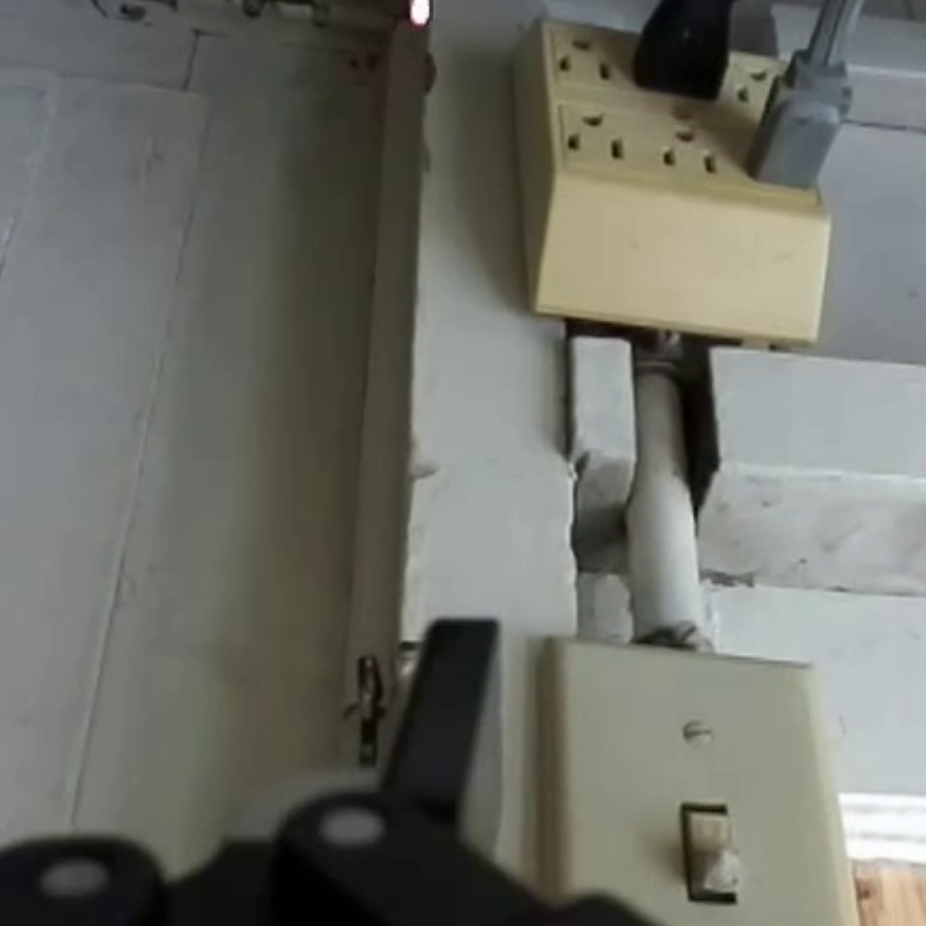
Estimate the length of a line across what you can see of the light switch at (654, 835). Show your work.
True span ≈ 6.9 cm
Endpoints: (538, 834), (845, 837)
Span in pixels = √((845 - 538)² + (837 - 834)²) = 307 px
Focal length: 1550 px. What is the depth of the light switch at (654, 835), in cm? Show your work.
Depth = focal length · true span / span in pixels = 1550 · 6.9 / 307 = 34.8 cm
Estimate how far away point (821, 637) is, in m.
0.448
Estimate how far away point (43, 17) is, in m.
0.573
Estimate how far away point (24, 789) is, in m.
0.381
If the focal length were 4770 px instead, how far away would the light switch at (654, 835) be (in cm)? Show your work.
Depth = focal length · true span / span in pixels = 4770 · 6.9 / 307 = 107.2 cm
